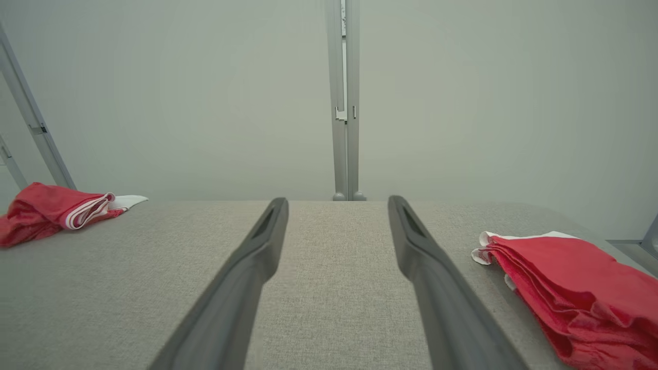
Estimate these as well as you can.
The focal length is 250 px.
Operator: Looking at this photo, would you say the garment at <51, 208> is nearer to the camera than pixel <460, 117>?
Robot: yes
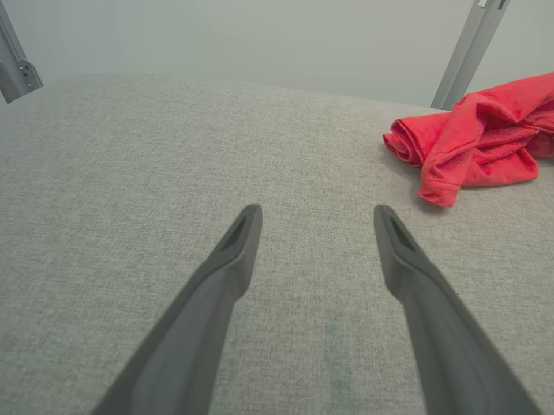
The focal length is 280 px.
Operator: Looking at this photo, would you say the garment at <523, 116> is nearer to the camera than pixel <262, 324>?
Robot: no
